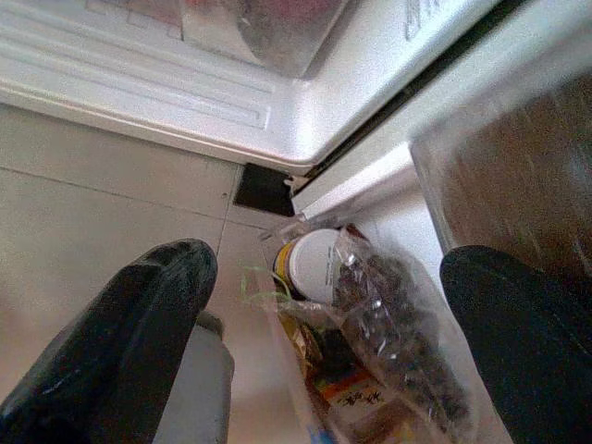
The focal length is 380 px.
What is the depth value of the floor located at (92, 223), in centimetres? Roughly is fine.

49 cm

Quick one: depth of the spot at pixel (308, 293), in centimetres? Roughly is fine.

31 cm

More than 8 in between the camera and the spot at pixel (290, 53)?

yes

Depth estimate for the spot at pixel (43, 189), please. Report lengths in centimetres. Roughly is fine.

48 cm

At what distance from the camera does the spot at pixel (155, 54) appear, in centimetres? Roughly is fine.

42 cm

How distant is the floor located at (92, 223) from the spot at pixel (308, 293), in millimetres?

339 mm

